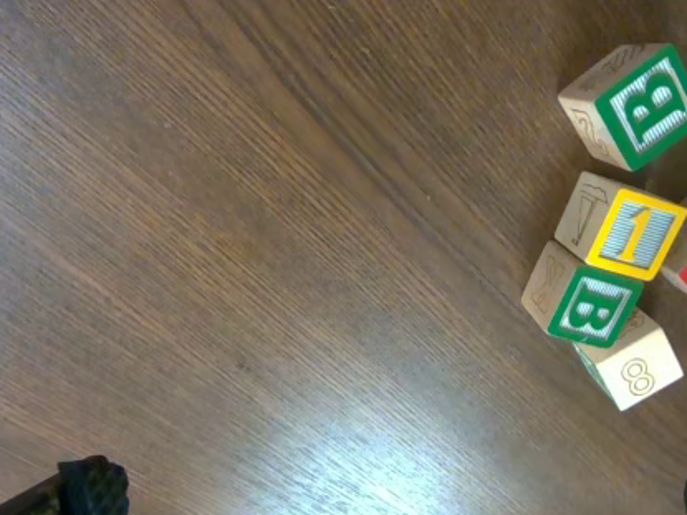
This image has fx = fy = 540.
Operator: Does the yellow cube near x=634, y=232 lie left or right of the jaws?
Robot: I'm going with right.
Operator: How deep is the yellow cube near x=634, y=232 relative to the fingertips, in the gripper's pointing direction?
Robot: About 4.5 in along the axis.
